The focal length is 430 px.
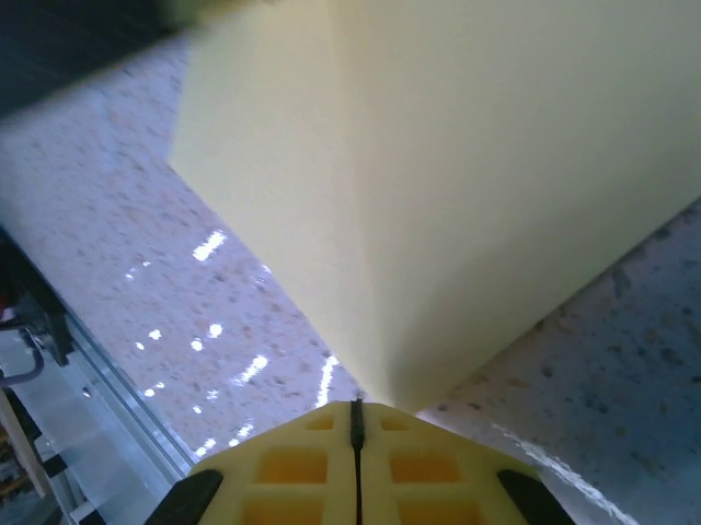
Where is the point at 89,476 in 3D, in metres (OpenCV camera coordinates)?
(-0.325, 0.259, 0.524)

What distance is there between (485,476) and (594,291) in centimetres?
3.2

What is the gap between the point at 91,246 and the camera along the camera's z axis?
20.3cm

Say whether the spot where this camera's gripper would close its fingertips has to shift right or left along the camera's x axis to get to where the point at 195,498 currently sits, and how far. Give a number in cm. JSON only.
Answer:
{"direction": "left", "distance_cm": 2.2}

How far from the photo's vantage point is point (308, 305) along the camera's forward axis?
111 mm

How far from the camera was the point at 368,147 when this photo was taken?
0.263ft

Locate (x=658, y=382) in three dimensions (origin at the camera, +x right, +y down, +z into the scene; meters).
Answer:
(0.045, 0.017, 0.063)

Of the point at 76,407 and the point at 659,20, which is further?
the point at 76,407

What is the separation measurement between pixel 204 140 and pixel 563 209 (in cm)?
8.9

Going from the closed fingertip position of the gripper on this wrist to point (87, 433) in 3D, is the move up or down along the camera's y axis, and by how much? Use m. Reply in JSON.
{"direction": "down", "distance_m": 0.125}

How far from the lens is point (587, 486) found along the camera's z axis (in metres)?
0.077

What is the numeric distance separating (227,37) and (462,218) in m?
0.065

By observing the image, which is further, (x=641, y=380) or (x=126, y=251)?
(x=126, y=251)

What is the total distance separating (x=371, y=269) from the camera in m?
0.091

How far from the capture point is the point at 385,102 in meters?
0.074

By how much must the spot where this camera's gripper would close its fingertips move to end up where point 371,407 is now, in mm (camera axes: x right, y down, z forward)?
(3, -6, -7)

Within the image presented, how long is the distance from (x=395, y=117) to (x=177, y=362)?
0.508ft

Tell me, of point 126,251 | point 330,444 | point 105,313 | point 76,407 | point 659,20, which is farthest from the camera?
point 76,407

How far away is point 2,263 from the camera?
30.6 cm

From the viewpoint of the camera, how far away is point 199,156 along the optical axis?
0.116 meters

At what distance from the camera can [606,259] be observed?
6.1cm

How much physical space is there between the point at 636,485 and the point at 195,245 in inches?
4.94

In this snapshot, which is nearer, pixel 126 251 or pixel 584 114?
pixel 584 114

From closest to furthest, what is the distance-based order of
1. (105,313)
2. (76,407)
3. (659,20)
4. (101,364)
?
(659,20) < (105,313) < (101,364) < (76,407)

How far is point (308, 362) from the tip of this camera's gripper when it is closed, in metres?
0.032

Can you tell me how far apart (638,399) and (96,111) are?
0.561 ft

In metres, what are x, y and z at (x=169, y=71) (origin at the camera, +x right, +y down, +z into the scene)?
(-0.048, -0.051, 0.111)
